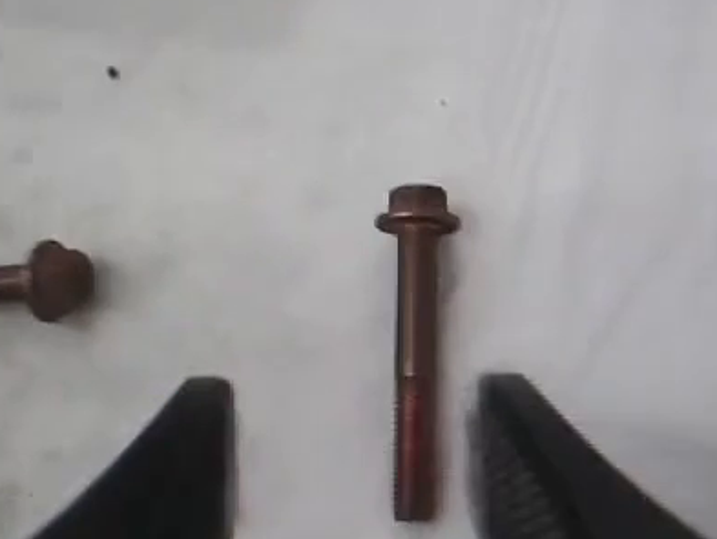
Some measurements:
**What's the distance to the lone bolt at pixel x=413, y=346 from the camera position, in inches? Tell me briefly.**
Maybe 8.3 in.

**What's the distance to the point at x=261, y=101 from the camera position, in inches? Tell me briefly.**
Maybe 9.7 in.

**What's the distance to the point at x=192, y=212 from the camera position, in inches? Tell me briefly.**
Maybe 9.3 in.

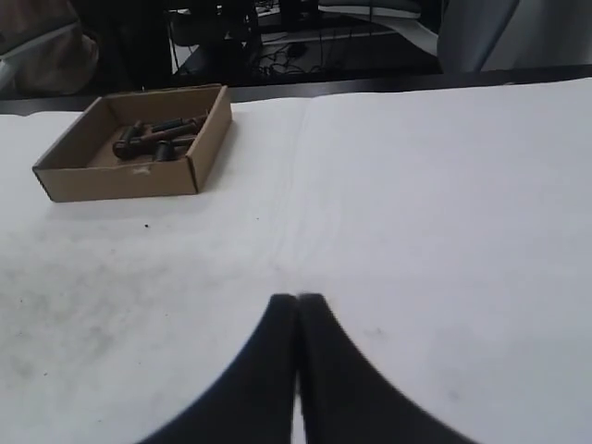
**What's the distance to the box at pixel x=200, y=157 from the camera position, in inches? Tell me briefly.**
Maybe 16.3 in.

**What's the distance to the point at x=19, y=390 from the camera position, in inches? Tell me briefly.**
Maybe 10.5 in.

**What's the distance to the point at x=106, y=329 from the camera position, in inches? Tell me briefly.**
Maybe 11.6 in.

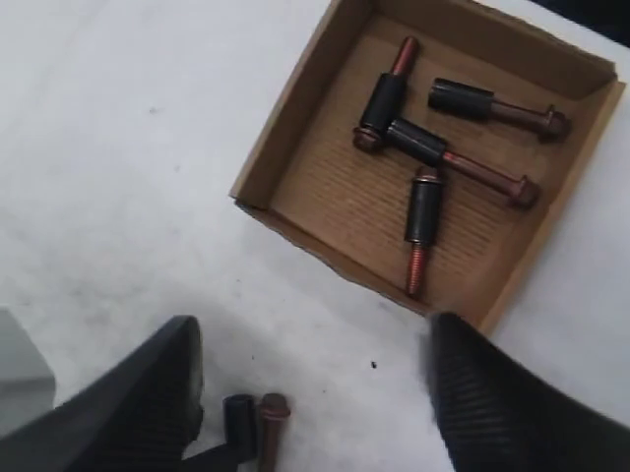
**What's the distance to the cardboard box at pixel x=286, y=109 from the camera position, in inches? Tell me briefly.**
Maybe 11.0 in.

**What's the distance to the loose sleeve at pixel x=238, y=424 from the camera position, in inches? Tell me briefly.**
Maybe 11.1 in.

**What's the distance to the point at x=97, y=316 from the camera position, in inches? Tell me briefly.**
Maybe 12.6 in.

